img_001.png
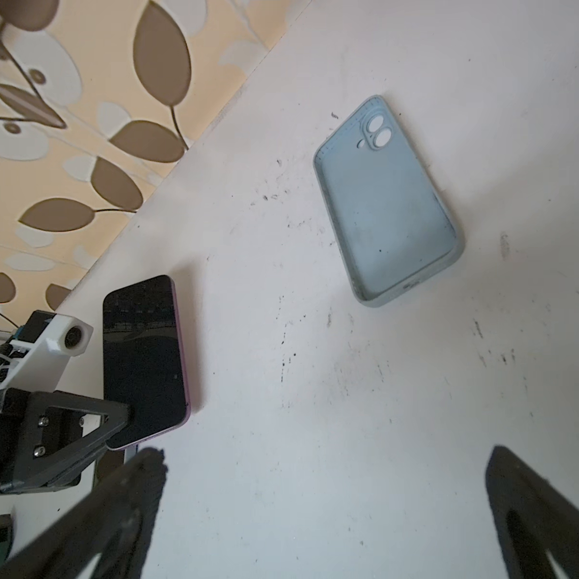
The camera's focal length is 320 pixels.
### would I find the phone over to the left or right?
left

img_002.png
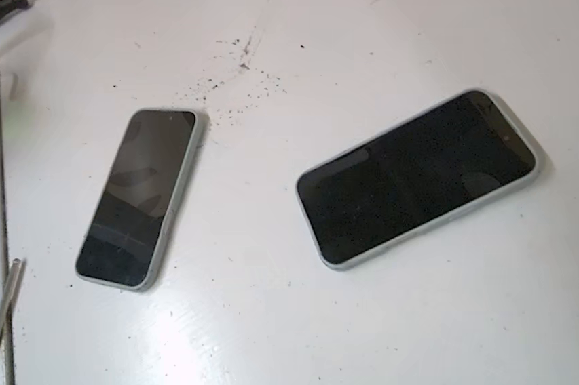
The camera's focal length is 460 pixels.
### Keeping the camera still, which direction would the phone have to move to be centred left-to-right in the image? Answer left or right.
left

